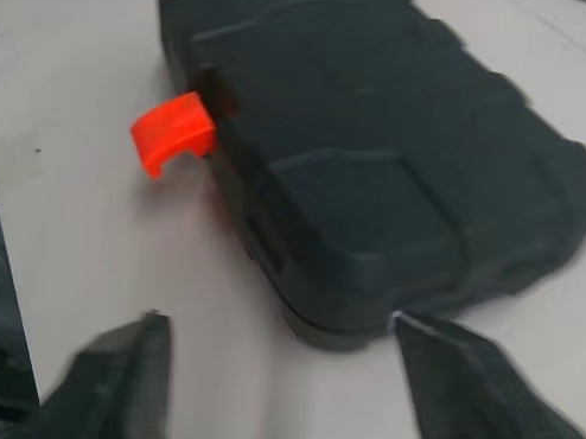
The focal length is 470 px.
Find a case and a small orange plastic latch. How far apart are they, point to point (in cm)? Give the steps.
Case: at (390, 177), depth ≈ 17.7 cm
Small orange plastic latch: at (177, 127), depth ≈ 20.7 cm
Difference across the image ≈ 9.0 cm
Depth difference = 20.7 - 17.7 = 3.0 cm
Total distance = √(difference across the image² + depth difference²) = √(9.0² + 3.0²) = 9.5 cm
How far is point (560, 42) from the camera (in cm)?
32.2
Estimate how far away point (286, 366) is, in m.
0.200
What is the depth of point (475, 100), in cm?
20.0
